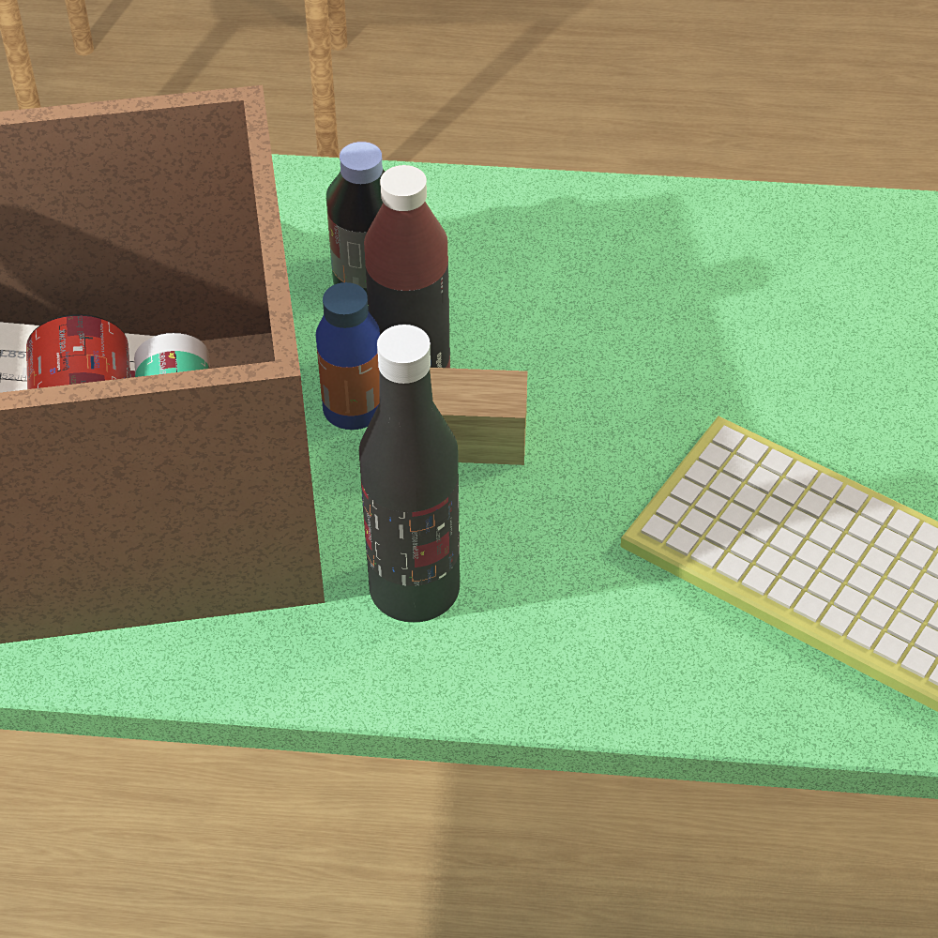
1. What is the direct line distance between the block at 483,412 and the bottle at 348,357? Round it.
Around 10 cm, point to point.
2. Which is farther from the spot the photo was taken from, the block at 483,412 or the spot at pixel 2,479?
The farther one is the block at 483,412.
3. what depth is the bottle at 348,357 at
Round it.
The bottle at 348,357 sits about 131 cm away.
4. Who's closer to the camera, the spot at pixel 642,61 or the spot at pixel 764,547?
The nearer one is the spot at pixel 764,547.
5. Guess how far the spot at pixel 7,542 is from the lens. Round it.
Depth: 118 cm.
6. Quick one: depth of the spot at pixel 156,90? Round it.
Around 285 cm.
7. Is it the spot at pixel 91,491 or the spot at pixel 710,203 that's farther from the camera?
I'd go with the spot at pixel 710,203.
